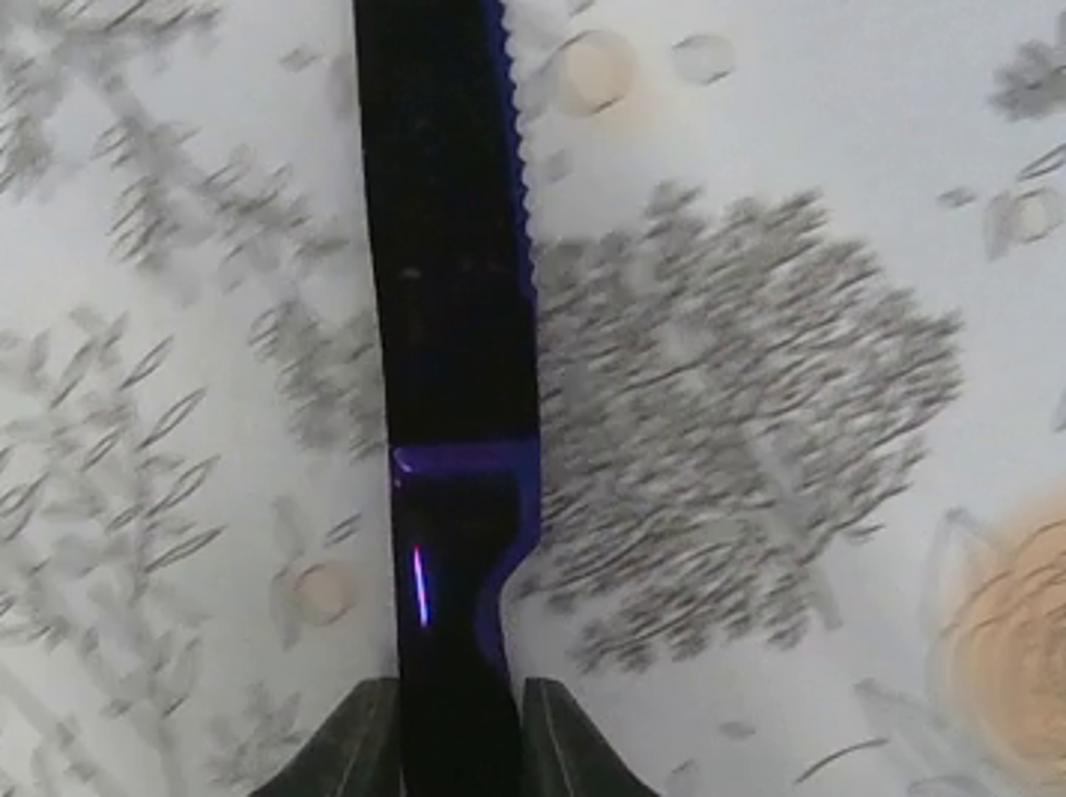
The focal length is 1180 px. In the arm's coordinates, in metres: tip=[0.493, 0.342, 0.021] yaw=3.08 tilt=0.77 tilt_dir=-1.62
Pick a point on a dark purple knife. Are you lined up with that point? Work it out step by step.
Dark purple knife: at (431, 58)
Going straight down, the gripper lands at: (459, 707)
Error right in the image ~ -0.003 m
Error up in the image ~ 0.079 m
Image right, in the arm's axes = (cos(yaw), sin(yaw)) = (cos(3.08), sin(3.08)) = (-0.998, 0.062)
Image up, in the arm's axes = (-sin(yaw), cos(yaw)) = (-0.062, -0.998)
Move = error right * image right + error up * image up = -0.003 * (-0.998, 0.062) + 0.079 * (-0.062, -0.998) = (-0.002, -0.079) m
New position = tip + move = (0.493, 0.342) + (-0.002, -0.079) = (0.491, 0.263) m
Distance to move = sqrt((-0.002)**2 + (-0.079)**2) = 0.079 m
Lined up (within 0.02 m)? 0.079 >= 0.02, so no
